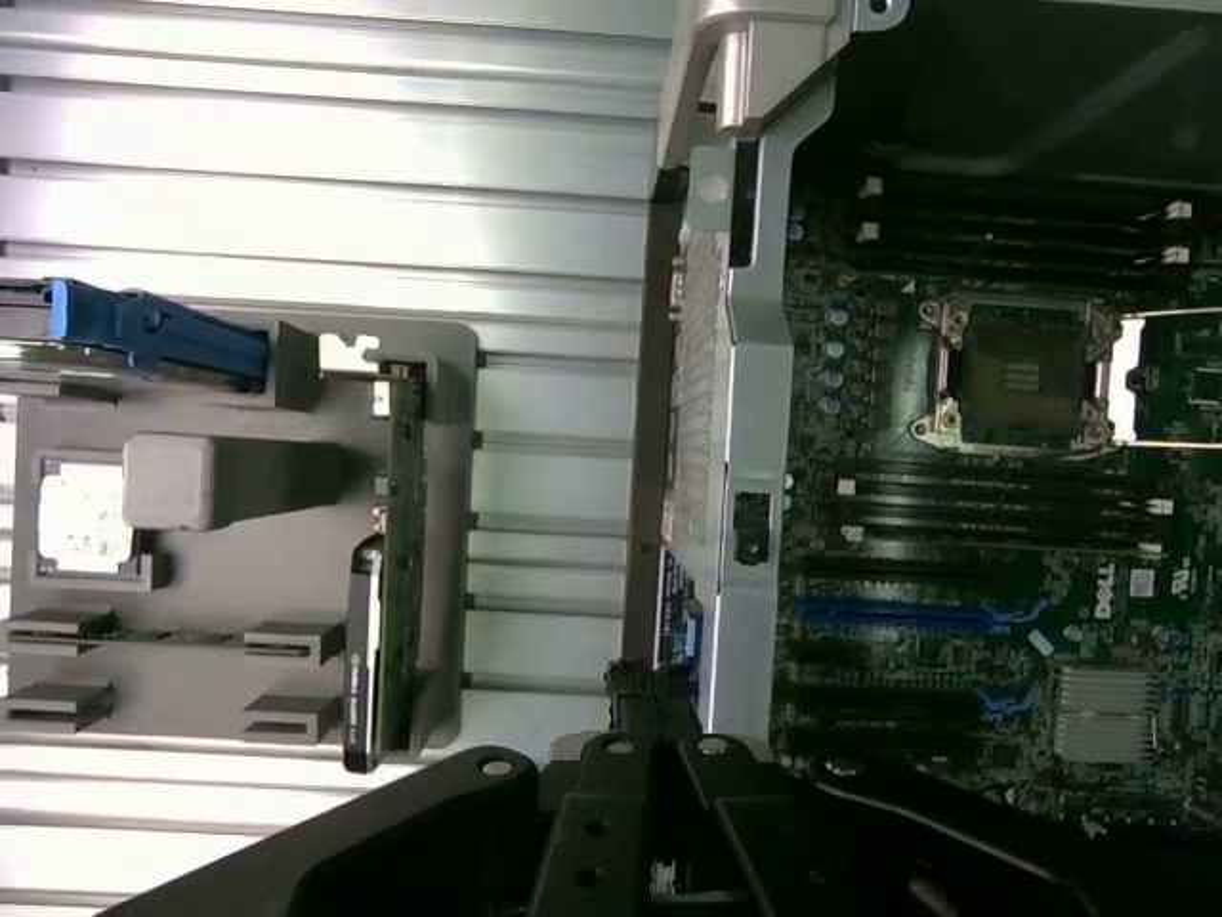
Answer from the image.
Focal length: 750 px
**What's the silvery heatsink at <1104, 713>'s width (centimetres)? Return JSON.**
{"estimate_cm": 4}

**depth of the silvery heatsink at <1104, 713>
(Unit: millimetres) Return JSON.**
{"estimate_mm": 351}

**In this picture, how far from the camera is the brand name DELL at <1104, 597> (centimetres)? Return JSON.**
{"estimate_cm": 36}

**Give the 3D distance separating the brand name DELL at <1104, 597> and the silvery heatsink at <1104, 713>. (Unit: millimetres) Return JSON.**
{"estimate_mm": 55}

